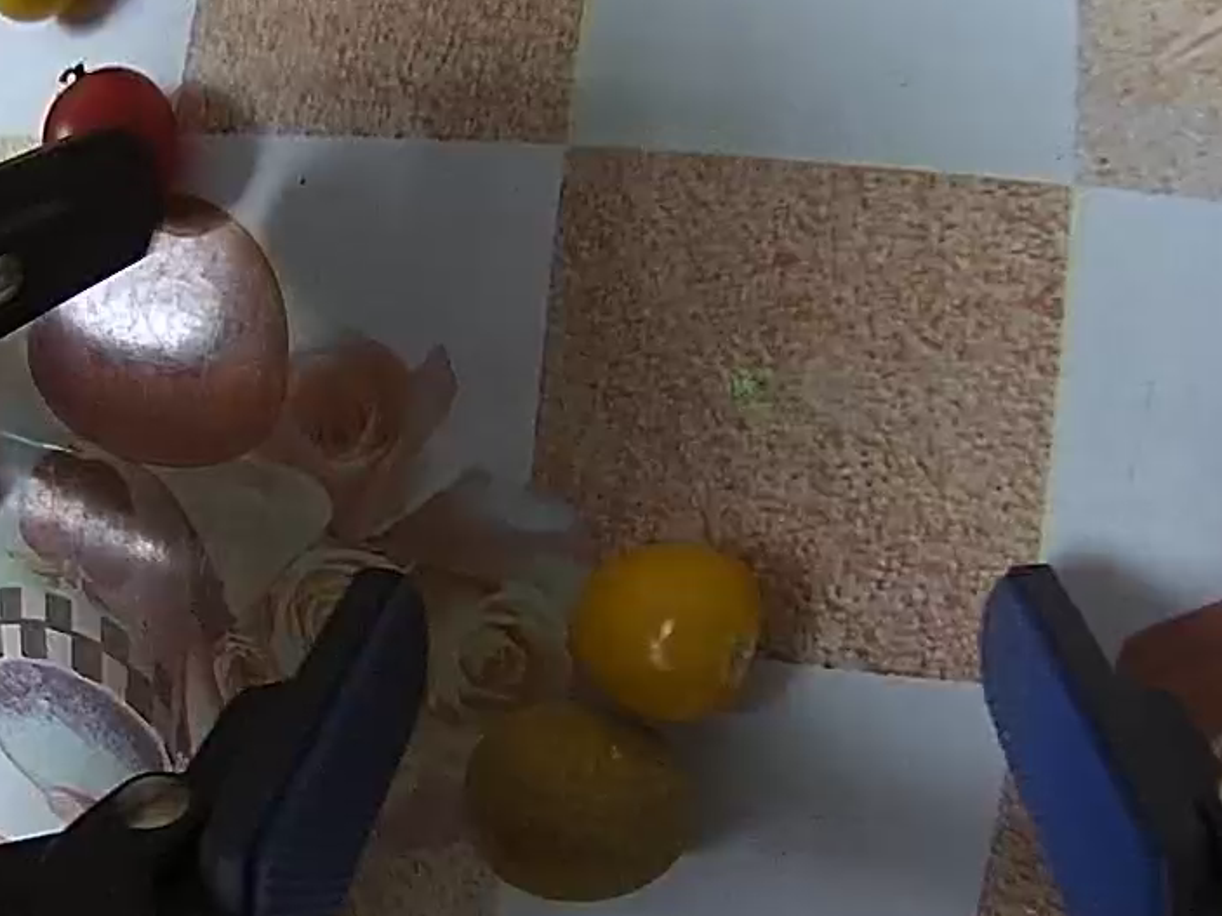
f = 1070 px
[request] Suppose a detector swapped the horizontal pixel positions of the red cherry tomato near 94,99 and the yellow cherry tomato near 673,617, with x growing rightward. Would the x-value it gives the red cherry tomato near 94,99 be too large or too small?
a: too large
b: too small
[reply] a: too large
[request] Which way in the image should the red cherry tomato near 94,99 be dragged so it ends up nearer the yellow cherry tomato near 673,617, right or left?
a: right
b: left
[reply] a: right
